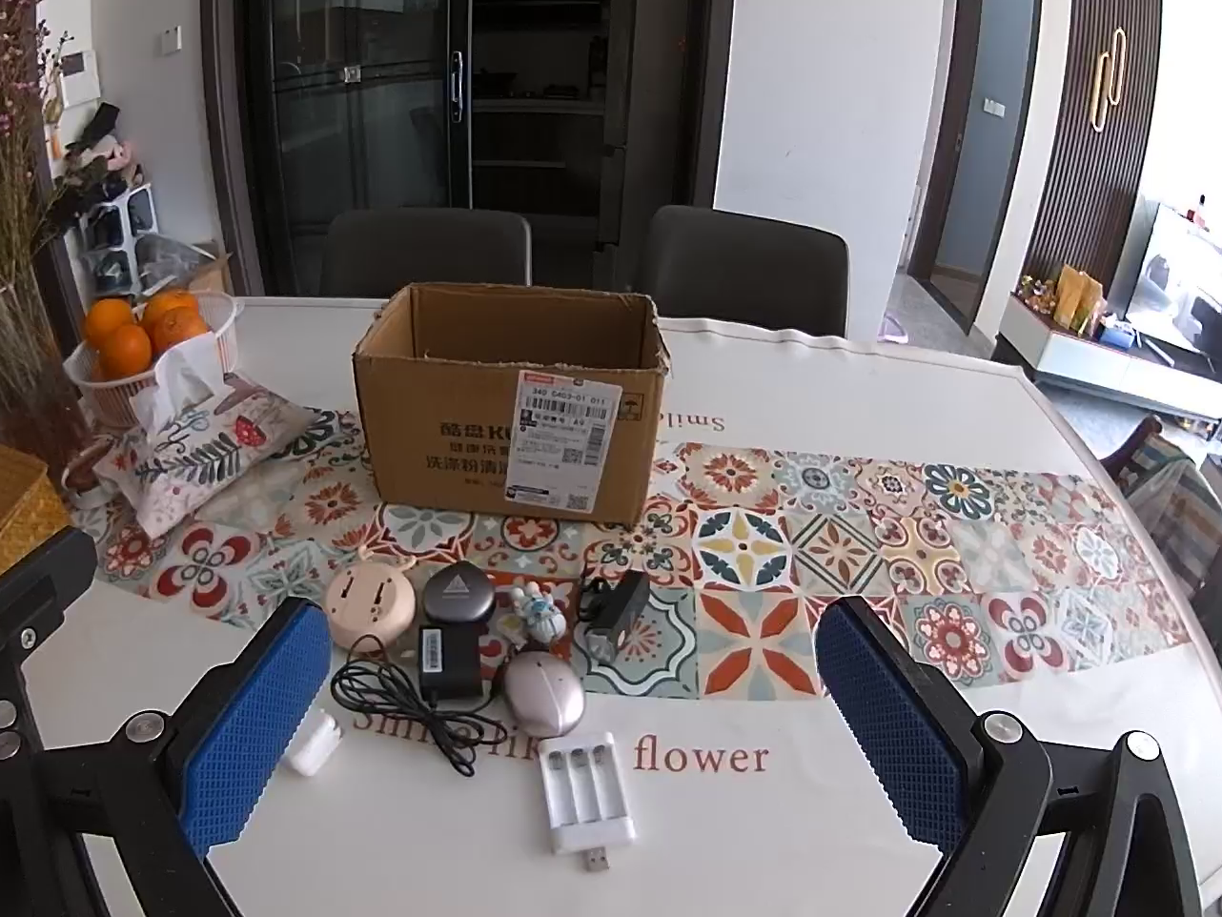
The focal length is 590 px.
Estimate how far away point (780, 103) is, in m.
1.32
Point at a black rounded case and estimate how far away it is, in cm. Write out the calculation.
Pixel: (460, 595)
Edges: (422, 592), (494, 592)
Span in pixels = 494 - 422 = 72 px
True span: about 5.3 cm
Distance = focal length * true span / span in pixels = 590 * 5.3 / 72 = 43.4 cm
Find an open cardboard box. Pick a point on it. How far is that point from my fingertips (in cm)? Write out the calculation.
Where the fingertips would meet: at (577, 595), depth: about 12.9 cm
Open cardboard box: at (513, 402), depth: about 44.0 cm
Forward = object depth - fingertip depth = 44.0 - 12.9 = 31.1 cm
Right of the fingertips: about -4.6 cm
Down from the fingertips: about -6.0 cm
Total distance = sqrt(forward^2 + right^2 + down^2) = sqrt(31.1^2 + (-4.6)^2 + (-6.0)^2) = 32.0 cm
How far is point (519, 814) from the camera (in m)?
0.30
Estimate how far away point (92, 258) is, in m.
1.50
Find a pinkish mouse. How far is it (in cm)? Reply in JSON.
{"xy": [543, 693], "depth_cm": 34.8}
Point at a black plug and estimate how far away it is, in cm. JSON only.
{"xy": [613, 607], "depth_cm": 40.7}
